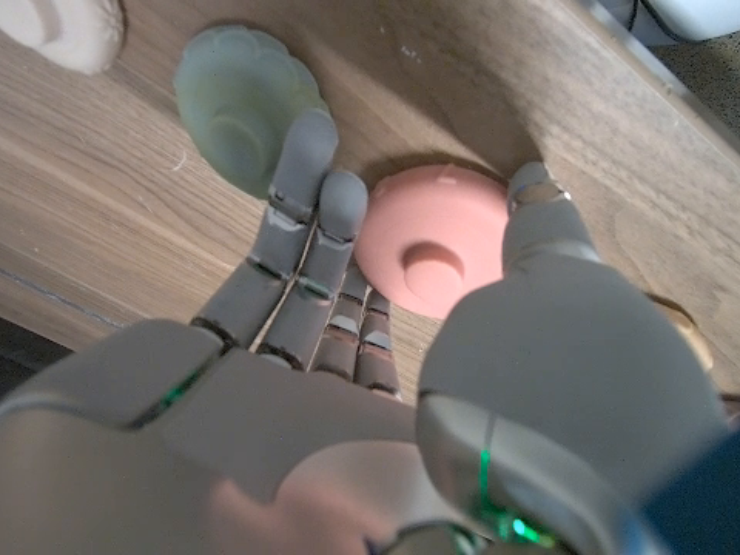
<question>Determine whether pixel (469, 221) is positioned at a distance of less than 6.1 centimetres from the camera.</question>
<answer>no</answer>
<question>Tell me the distance between the camera and pixel (423, 56). Roughly is fine. Write numbers in words.</question>
<answer>twelve centimetres</answer>
<question>Estimate the camera's range to pixel (489, 168). Roughly is fine. Write numbers in words.</question>
<answer>thirteen centimetres</answer>
<question>How far away from the viewer does pixel (70, 45) sit? Roughly is fine. Write numbers in words.</question>
<answer>thirteen centimetres</answer>
<question>How far away from the viewer does pixel (232, 43) sit? Roughly is fine. Write numbers in words.</question>
<answer>twelve centimetres</answer>
<question>Pixel (689, 173) — depth? Roughly is fine. Write numbers in words.</question>
<answer>twelve centimetres</answer>
<question>Is pixel (176, 165) out past 40 centimetres from the camera?</question>
<answer>no</answer>
